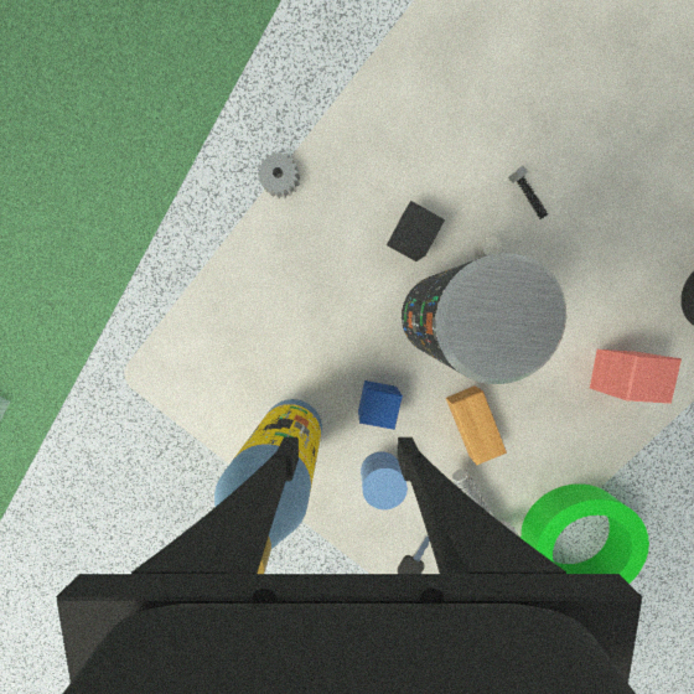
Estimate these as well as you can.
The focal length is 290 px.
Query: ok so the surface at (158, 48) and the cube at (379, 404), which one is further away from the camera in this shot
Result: Probably the surface at (158, 48).
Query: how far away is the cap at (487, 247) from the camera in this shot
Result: Close to 0.242 meters.
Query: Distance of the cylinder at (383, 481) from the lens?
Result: About 0.257 meters.
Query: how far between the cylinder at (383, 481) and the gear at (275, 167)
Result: Roughly 0.286 meters in a straight line.
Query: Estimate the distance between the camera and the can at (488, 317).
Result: The can at (488, 317) sits about 0.157 meters away.
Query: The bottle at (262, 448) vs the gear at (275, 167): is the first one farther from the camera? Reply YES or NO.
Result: NO
